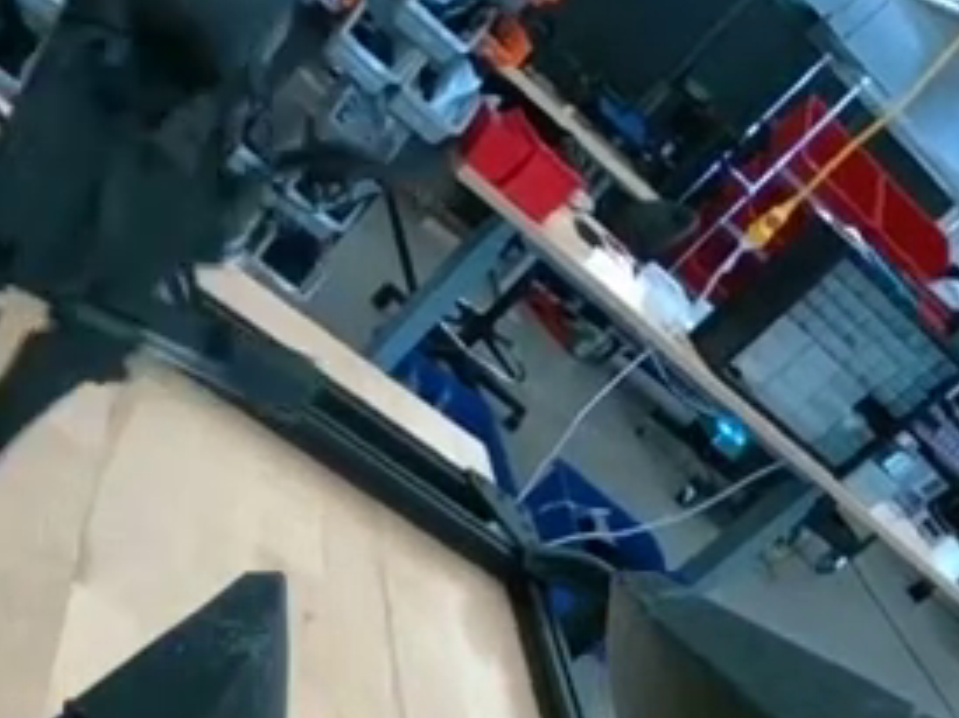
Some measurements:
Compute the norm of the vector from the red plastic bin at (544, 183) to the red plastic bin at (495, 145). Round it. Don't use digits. Thirteen centimetres
